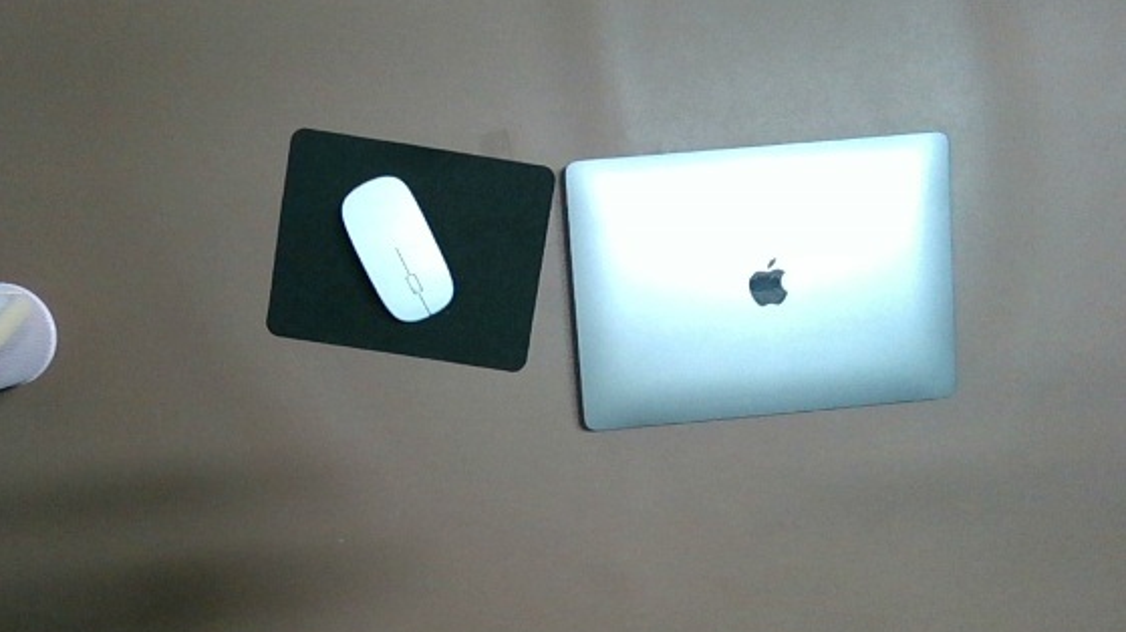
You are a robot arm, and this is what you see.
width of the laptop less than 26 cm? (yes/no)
Yes.
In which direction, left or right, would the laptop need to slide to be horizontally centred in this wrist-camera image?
left
